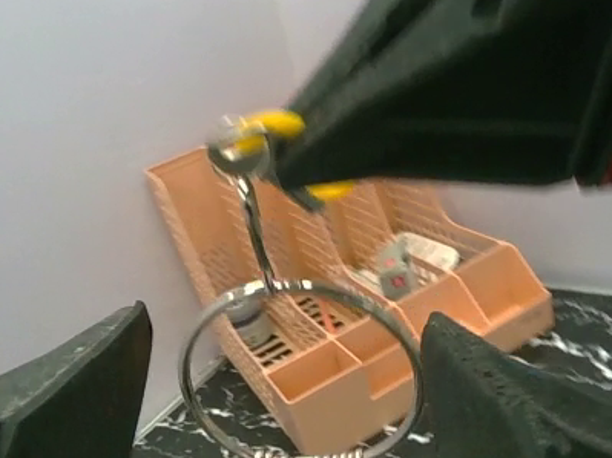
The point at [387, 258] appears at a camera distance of 27.0 in.
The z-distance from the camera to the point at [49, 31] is 26.2 in.
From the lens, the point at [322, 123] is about 6.2 in away.
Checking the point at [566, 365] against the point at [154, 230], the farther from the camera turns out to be the point at [154, 230].
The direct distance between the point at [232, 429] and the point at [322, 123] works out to 23.4 in.
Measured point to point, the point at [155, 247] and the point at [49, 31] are 11.2 in apart.
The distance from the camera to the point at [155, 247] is 30.6 in.
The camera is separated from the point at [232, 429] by 27.0 in.
